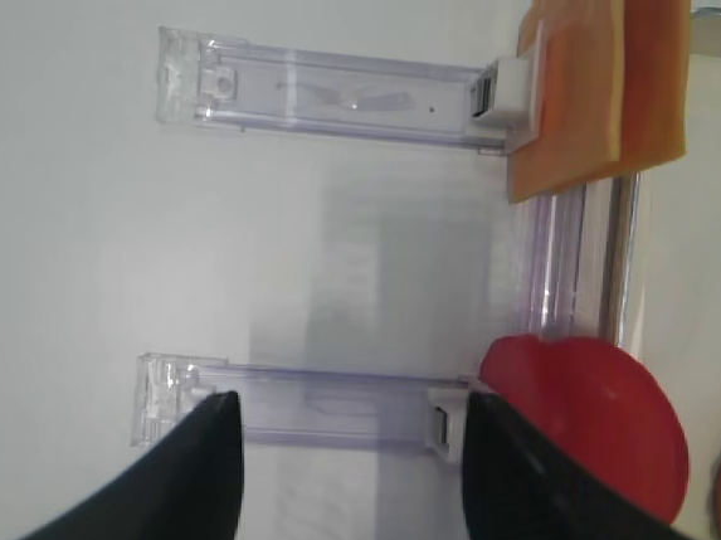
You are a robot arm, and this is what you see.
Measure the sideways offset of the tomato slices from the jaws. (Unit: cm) 8.6 cm to the right.
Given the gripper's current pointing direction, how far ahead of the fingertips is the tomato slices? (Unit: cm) About 8.1 cm.
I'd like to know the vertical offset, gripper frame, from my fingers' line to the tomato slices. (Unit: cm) 5.7 cm down.
